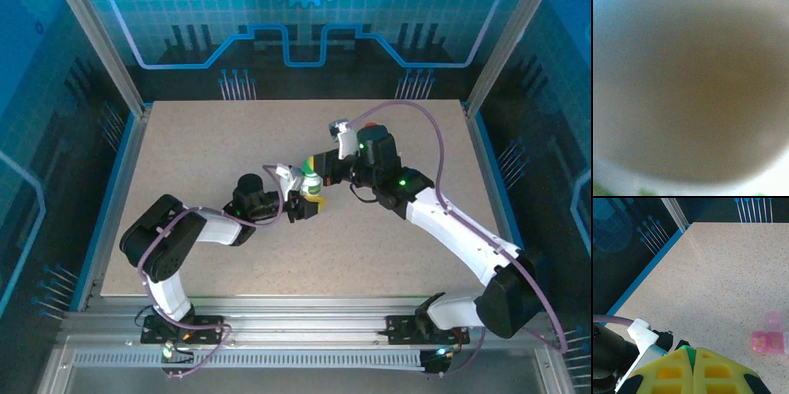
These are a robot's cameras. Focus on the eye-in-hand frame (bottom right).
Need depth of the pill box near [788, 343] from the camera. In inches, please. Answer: 11 inches.
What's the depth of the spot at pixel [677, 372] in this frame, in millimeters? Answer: 70 millimeters.
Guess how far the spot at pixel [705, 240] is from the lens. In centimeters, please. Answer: 63 centimeters.
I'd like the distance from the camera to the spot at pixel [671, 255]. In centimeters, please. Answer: 68 centimeters.
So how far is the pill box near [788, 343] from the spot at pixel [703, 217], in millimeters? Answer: 606 millimeters.
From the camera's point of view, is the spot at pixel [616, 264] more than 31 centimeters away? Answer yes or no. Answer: Yes.
